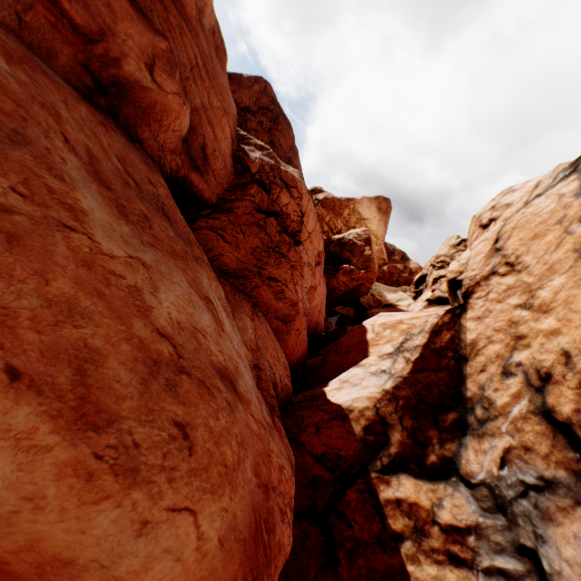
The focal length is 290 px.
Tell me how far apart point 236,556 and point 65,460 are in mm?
3096

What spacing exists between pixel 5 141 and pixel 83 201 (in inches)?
55.1

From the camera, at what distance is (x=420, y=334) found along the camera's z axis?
13.1 meters

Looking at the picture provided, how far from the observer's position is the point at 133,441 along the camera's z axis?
163 inches

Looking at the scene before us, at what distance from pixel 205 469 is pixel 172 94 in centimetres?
1399

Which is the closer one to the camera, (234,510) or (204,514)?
(204,514)

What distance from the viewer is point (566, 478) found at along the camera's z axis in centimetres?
761

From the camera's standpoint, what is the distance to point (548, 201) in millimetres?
11406

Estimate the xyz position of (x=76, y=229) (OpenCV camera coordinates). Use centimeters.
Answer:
(-373, -107, 507)

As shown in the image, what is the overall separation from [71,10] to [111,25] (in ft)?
5.40

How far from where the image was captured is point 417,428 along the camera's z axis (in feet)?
36.7

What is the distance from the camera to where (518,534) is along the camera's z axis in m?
8.30

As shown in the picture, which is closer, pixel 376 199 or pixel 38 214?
pixel 38 214

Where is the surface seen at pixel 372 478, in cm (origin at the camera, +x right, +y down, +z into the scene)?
(284, 651, 1004)

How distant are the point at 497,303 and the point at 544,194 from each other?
491cm

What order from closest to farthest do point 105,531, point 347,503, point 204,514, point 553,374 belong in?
point 105,531 < point 204,514 < point 553,374 < point 347,503

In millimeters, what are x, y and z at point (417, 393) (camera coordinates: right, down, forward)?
(5132, 4176, 11773)

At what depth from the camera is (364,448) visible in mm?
10523

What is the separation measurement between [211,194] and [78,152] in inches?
392

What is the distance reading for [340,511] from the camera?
9.36m

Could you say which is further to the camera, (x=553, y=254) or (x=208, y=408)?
(x=553, y=254)

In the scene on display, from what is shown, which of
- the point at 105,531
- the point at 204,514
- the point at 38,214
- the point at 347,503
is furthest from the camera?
the point at 347,503

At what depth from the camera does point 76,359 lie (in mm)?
4207
